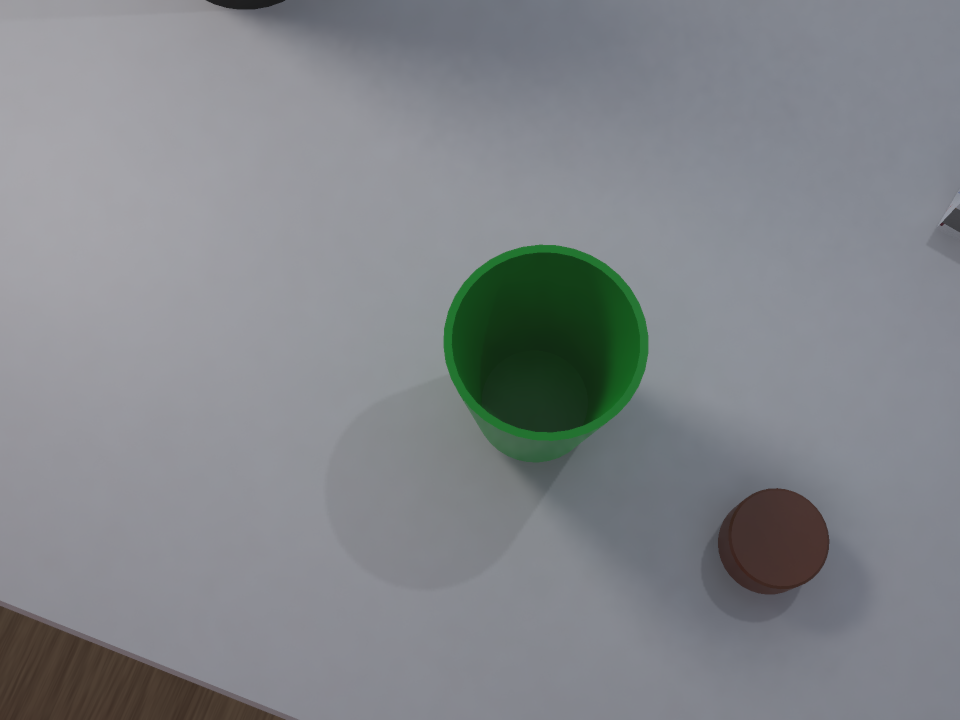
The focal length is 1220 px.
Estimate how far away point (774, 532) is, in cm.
47.9
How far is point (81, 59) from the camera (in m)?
0.56
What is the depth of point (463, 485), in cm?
50.8
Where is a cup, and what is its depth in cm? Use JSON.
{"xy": [544, 349], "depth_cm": 51.9}
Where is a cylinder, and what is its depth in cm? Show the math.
Position in the image: (773, 541)
Edge pixels: (728, 572), (818, 512)
Apparent span = √((818 - 728)² + (572 - 512)²) = 108 px
True span ≈ 4.3 cm
Distance from the camera = focal length · true span / apparent span = 1220 · 4.3 / 108 = 48.6 cm
